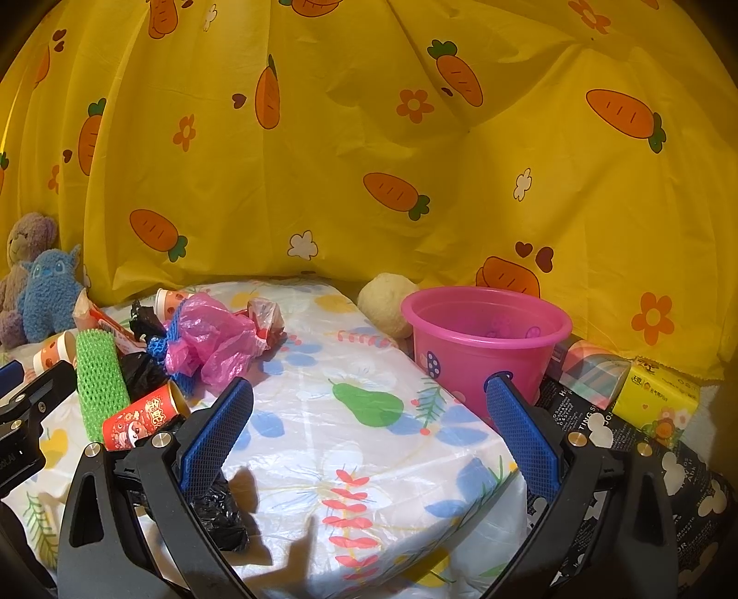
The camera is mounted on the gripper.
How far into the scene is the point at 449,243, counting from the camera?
685 mm
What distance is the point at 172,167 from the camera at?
462 mm
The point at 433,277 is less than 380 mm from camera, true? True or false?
false
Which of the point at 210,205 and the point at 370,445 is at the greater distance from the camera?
the point at 210,205
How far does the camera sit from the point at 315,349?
397 mm
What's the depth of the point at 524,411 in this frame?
79 mm
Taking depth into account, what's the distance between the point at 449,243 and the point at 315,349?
454 mm
